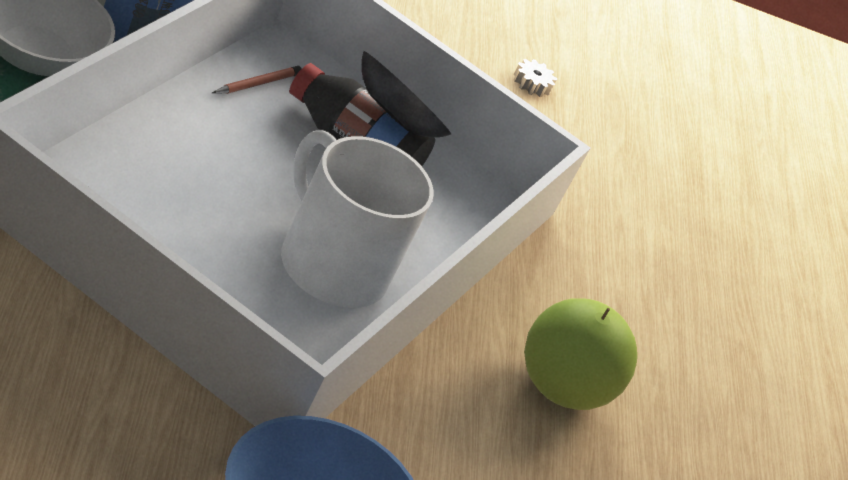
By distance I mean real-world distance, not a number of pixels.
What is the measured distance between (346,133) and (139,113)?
16.3cm

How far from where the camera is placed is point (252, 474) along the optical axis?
1218 millimetres

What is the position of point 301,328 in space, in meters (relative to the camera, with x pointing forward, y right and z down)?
(1.354, -0.088, 0.063)

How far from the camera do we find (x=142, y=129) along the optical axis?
1.45 meters

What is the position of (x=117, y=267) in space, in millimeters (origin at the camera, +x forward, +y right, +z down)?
(1276, -206, 19)

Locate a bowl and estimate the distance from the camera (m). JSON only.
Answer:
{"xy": [52, 33], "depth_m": 1.492}

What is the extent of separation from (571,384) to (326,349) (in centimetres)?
17.7

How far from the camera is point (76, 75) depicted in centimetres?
135.5

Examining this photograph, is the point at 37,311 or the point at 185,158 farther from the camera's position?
the point at 185,158

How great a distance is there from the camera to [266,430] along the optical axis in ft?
4.01

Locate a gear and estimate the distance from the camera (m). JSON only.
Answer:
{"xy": [534, 78], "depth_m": 1.691}

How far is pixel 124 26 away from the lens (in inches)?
59.05

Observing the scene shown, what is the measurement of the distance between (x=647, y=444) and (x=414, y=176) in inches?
10.39

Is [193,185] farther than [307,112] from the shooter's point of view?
No

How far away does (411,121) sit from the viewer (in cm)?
144.2

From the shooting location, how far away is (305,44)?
63.48 inches

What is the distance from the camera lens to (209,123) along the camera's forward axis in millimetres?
1485

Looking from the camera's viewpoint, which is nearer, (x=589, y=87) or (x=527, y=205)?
(x=527, y=205)

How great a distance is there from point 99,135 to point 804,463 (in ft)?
1.95
